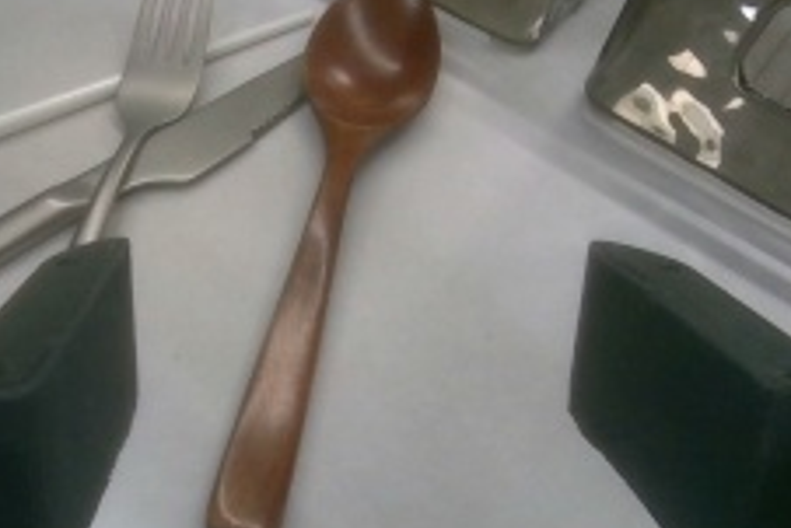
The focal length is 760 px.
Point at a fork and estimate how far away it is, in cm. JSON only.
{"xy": [169, 36], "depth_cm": 24.6}
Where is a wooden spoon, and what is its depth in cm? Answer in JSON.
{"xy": [376, 40], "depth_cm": 22.7}
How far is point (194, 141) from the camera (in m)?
0.221
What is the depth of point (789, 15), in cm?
18.2
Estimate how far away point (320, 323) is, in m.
0.183
